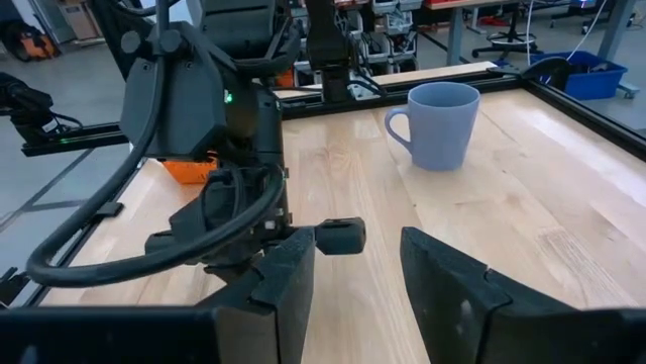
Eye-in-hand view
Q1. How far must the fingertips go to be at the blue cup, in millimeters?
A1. About 322 millimetres.

